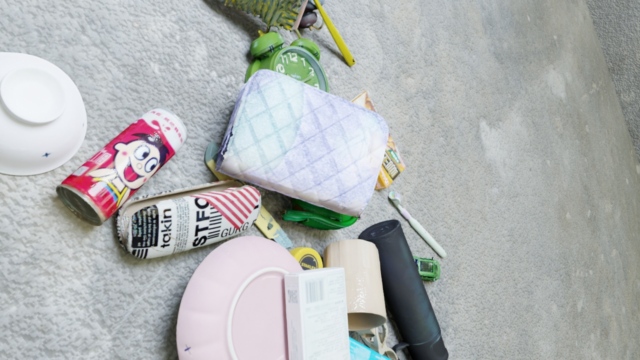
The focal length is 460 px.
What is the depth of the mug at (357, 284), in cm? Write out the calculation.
Edge pixels: (348, 239), (361, 330)
Actual size across the view ≈ 12.9 cm
Size in the image = √((361 - 348)² + (330 - 239)²) = 92 px
Depth = focal length × actual size / size in the image = 460 × 12.9 / 92 = 64.5 cm
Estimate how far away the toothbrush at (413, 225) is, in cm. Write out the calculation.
Edge pixels: (390, 192), (443, 258)
Actual size across the view ≈ 15.5 cm
Size in the image = √((443 - 390)² + (258 - 192)²) = 85 px
Depth = focal length × actual size / size in the image = 460 × 15.5 / 85 = 83.9 cm
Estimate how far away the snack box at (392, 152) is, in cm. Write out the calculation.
Edge pixels: (364, 91), (389, 185)
Actual size across the view ≈ 16.5 cm
Size in the image = √((389 - 364)² + (185 - 91)²) = 97 px
Depth = focal length × actual size / size in the image = 460 × 16.5 / 97 = 78.2 cm
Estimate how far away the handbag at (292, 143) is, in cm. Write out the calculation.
Edge pixels: (230, 117), (380, 168)
Actual size across the view ≈ 19.7 cm
Size in the image = √((380 - 230)² + (168 - 117)²) = 158 px
Depth = focal length × actual size / size in the image = 460 × 19.7 / 158 = 57.4 cm
